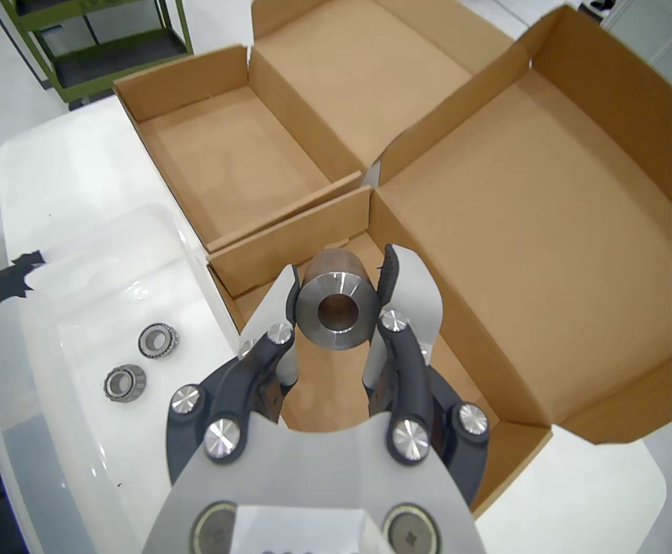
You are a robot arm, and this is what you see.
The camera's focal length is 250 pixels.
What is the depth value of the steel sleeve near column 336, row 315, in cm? I'd say 11.1 centimetres.
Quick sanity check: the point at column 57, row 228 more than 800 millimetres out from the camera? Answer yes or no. No.
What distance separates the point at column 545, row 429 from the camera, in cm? 22.0 centimetres or so.
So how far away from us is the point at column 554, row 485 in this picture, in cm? It's 25.5 centimetres away.
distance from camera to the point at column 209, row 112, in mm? About 403 millimetres from the camera.
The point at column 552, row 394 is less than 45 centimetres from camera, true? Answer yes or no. Yes.
